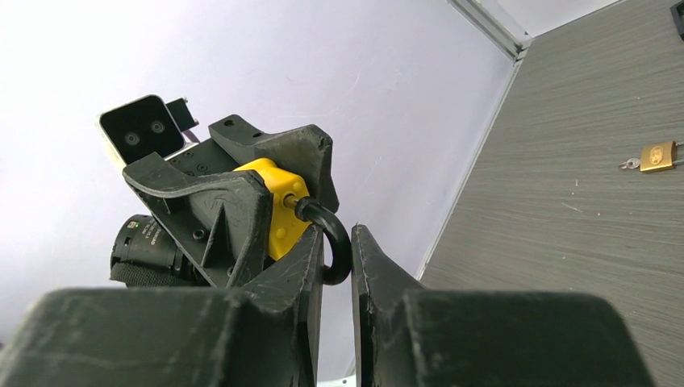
Depth to the surface at (566, 31), please.
[A] 42 cm [B] 70 cm
[B] 70 cm
Estimate the distance between the camera and the surface at (394, 25).
[A] 76 cm [B] 122 cm
[A] 76 cm
Which of the surface at (585, 76) or the surface at (628, 277) is the shorter distance from the camera?
[A] the surface at (628, 277) [B] the surface at (585, 76)
[A] the surface at (628, 277)
